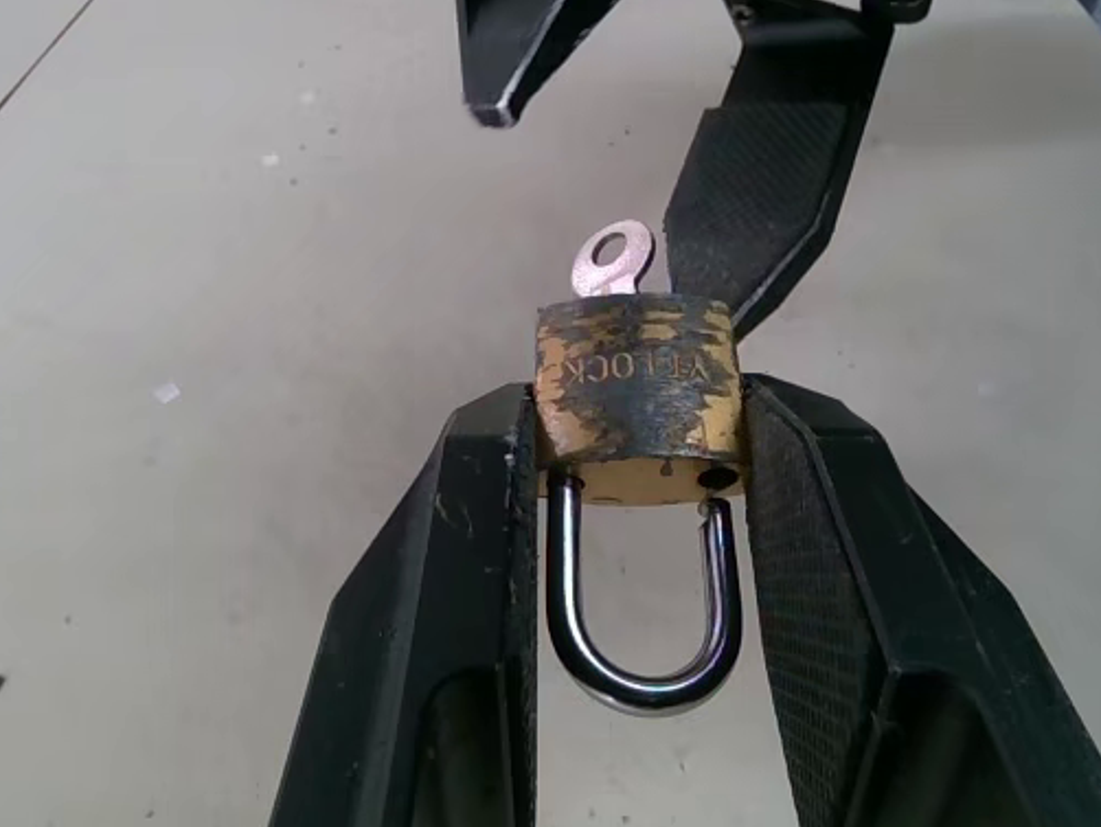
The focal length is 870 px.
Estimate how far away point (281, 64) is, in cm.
30.3
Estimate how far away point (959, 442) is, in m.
0.19
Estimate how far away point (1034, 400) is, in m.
0.20
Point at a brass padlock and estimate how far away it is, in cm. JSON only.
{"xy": [637, 406], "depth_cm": 9.4}
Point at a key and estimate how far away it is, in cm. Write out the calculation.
Location: (610, 264)
Opposite edges: (573, 261), (652, 254)
Size in the image = √((652 − 573)² + (261 − 254)²) = 79 px
True size ≈ 1.0 cm
Depth = focal length × true size / size in the image = 870 × 1.0 / 79 = 11.0 cm
